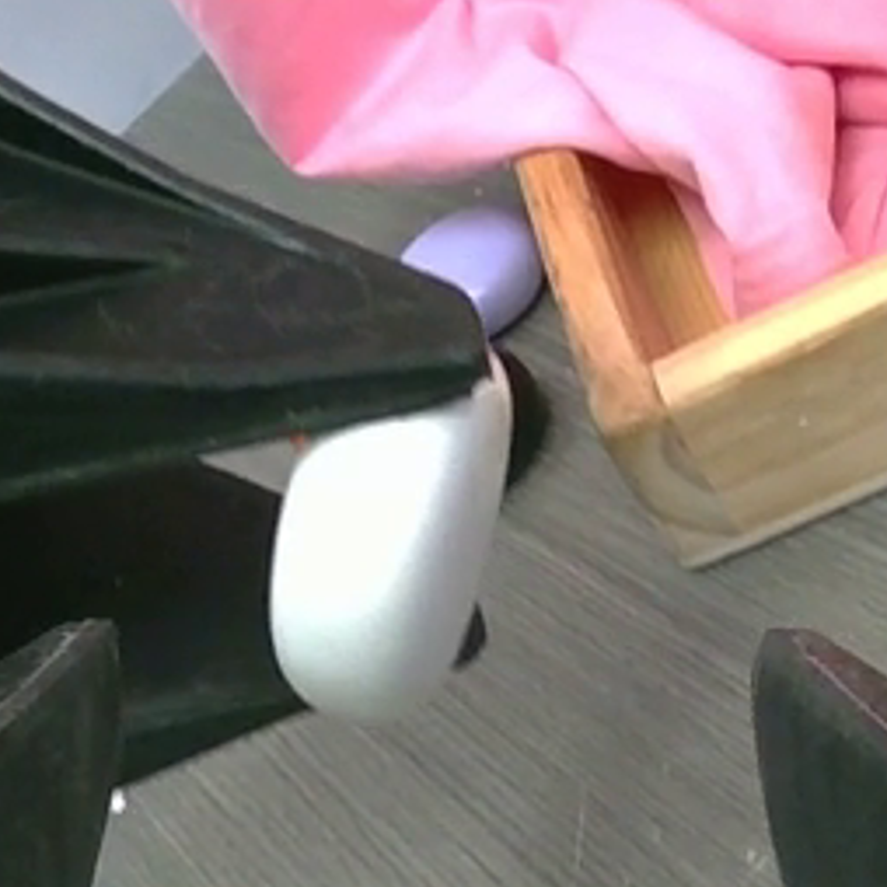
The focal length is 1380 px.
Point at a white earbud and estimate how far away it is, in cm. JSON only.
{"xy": [389, 511], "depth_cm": 14.7}
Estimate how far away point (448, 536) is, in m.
0.152
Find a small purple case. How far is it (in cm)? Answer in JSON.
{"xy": [483, 249], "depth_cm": 40.6}
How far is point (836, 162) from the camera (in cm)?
36.5
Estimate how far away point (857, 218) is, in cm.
35.0
